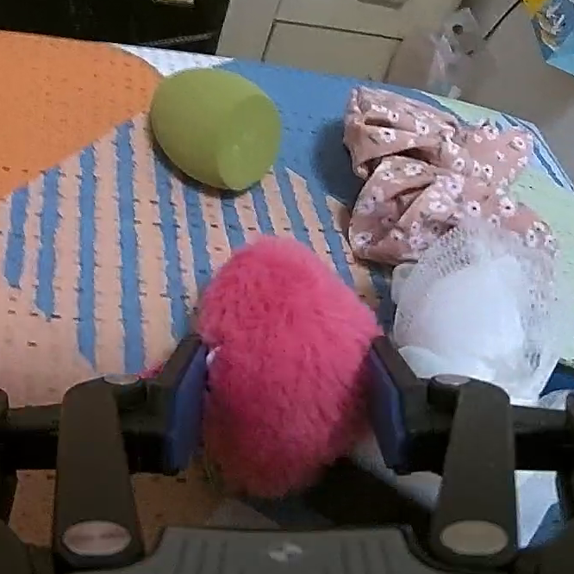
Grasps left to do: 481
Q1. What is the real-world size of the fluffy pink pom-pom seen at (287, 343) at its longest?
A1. ~6.4 cm

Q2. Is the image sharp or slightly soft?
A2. Slightly soft and grainy

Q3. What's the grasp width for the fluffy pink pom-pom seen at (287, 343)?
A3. ~3.6 cm

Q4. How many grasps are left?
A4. 481 grasps

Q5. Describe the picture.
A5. A black two-jawed gripper is around a fluffy pink object on a colorful patterned surface, with a green rounded item, a floral bow and some white mesh material nearby.

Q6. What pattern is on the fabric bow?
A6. Small white flowers

